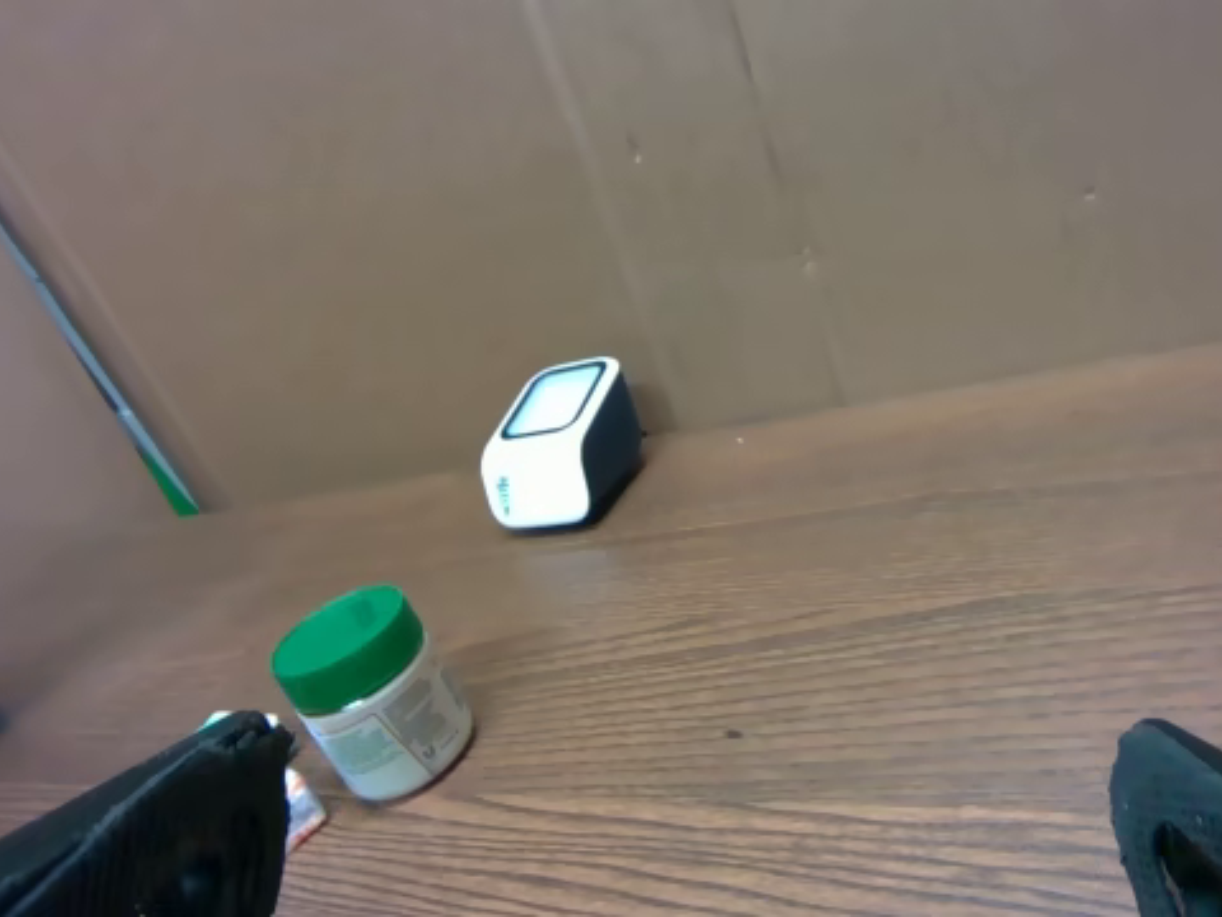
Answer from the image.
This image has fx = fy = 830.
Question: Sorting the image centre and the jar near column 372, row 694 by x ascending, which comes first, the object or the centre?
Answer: the object

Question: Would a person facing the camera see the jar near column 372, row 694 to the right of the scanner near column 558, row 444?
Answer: yes

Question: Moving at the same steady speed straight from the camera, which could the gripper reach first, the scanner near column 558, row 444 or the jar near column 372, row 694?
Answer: the jar

